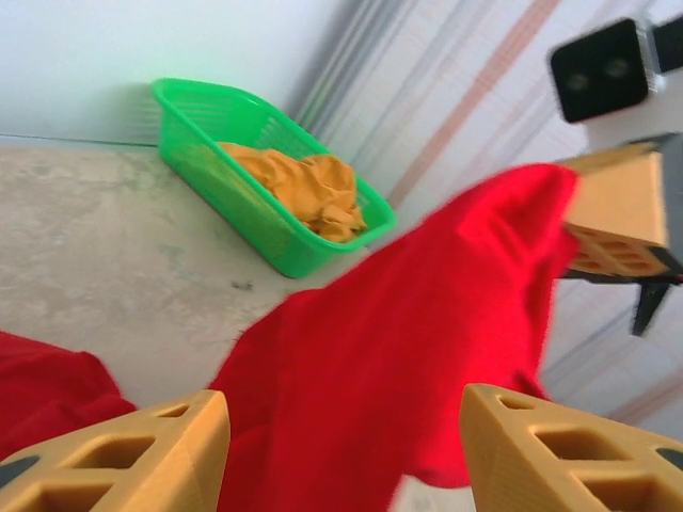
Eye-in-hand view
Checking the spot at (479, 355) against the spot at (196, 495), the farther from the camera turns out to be the spot at (479, 355).
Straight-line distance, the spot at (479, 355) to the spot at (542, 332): 3 centimetres.
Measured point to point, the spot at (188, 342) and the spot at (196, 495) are 36 centimetres apart.
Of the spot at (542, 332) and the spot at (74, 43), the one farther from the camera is the spot at (74, 43).
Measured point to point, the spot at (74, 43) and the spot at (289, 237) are 37 centimetres apart.
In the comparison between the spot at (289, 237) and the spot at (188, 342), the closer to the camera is the spot at (188, 342).
